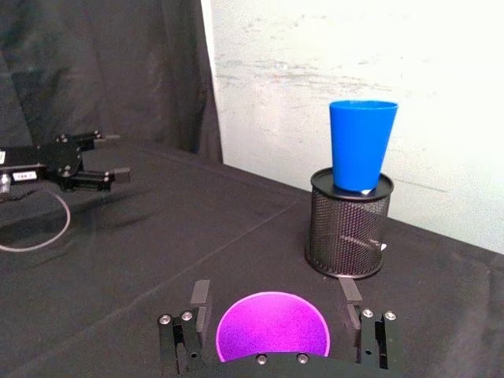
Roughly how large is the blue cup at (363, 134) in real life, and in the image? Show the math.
Real span ~ 9.5 cm
Endpoints: (363, 100), (363, 190)
Apparent span = 190 - 100 = 90 px
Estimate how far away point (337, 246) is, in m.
0.322
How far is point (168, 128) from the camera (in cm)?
98.2
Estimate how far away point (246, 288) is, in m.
0.324
